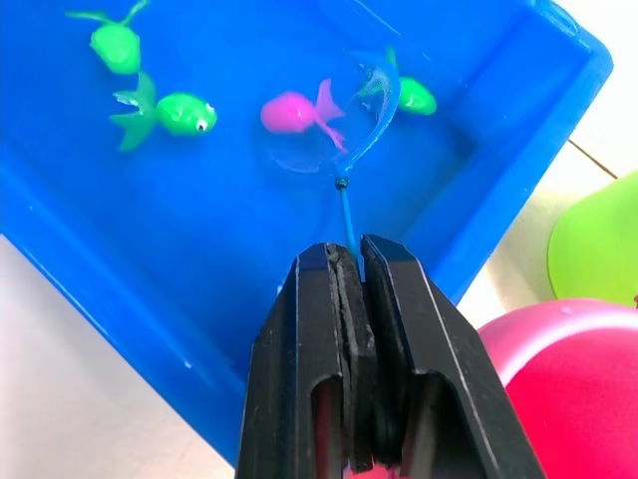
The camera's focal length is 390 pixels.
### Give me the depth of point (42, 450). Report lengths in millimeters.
135 millimetres

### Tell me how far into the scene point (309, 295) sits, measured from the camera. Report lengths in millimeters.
67 millimetres

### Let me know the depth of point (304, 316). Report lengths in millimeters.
63 millimetres

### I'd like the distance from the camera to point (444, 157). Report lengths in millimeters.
210 millimetres

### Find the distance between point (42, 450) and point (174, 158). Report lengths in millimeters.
119 millimetres

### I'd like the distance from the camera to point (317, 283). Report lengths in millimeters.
70 millimetres

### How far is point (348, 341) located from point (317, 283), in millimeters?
12 millimetres

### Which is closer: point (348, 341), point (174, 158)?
point (348, 341)

